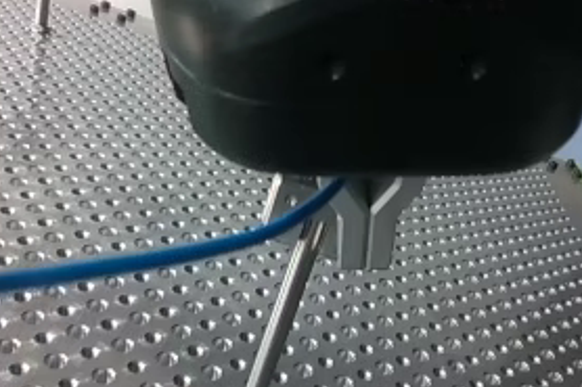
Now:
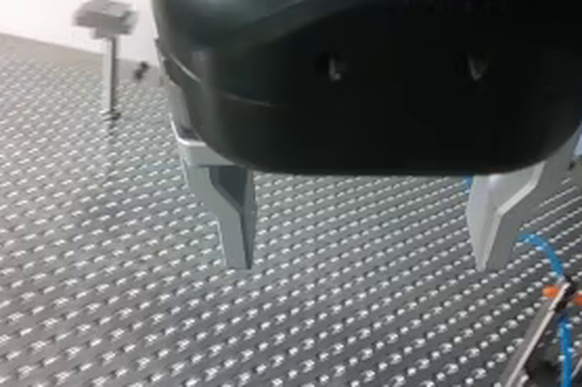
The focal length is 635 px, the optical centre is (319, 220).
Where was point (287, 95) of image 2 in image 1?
on the gripper
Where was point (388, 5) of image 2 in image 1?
on the gripper
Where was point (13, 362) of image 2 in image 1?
out of view
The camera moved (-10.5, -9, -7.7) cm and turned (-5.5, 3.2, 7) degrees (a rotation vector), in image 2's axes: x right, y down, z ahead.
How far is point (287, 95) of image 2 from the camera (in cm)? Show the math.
In image 1: it moves with the camera, so can't triangulate
Estimated depth ≈ 8.2 cm
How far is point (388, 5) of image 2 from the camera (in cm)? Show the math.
In image 1: it moves with the camera, so can't triangulate
Estimated depth ≈ 7.3 cm
